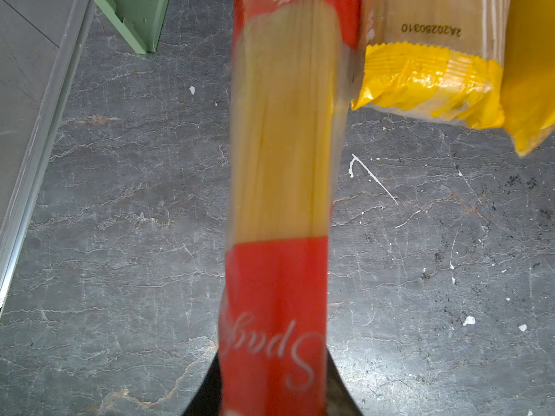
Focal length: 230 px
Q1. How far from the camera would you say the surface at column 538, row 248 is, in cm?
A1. about 24.7 cm

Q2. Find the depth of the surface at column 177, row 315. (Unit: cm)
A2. about 24.3 cm

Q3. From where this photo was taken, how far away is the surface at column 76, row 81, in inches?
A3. about 10.7 in

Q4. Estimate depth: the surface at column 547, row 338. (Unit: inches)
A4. about 9.4 in

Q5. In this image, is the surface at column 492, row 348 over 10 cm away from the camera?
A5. yes

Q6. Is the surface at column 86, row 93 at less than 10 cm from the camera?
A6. no

